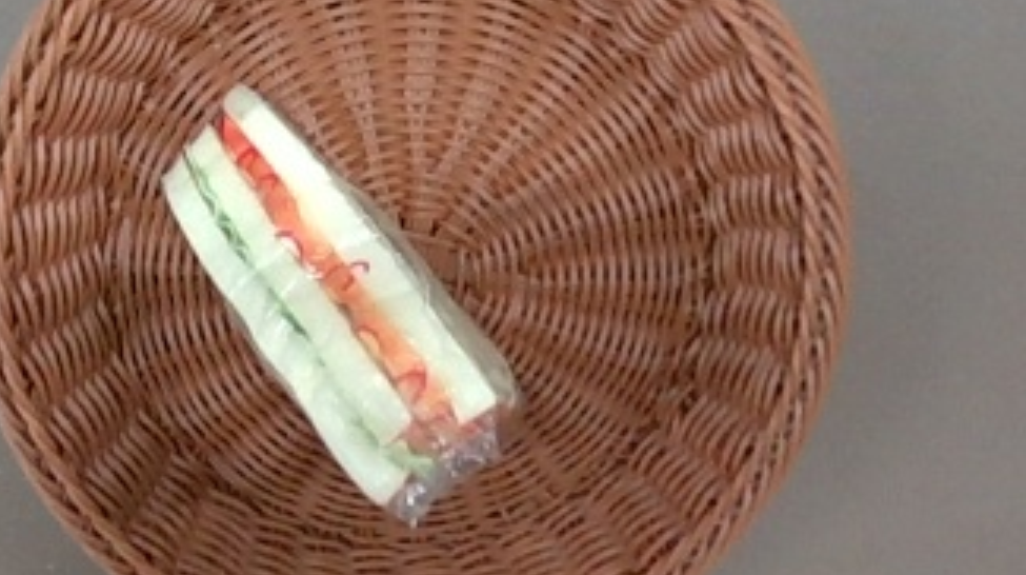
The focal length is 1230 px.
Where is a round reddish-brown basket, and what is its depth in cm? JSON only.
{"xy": [494, 17], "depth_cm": 41.8}
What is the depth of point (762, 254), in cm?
42.9
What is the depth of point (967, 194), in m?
0.46
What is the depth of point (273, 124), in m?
0.39
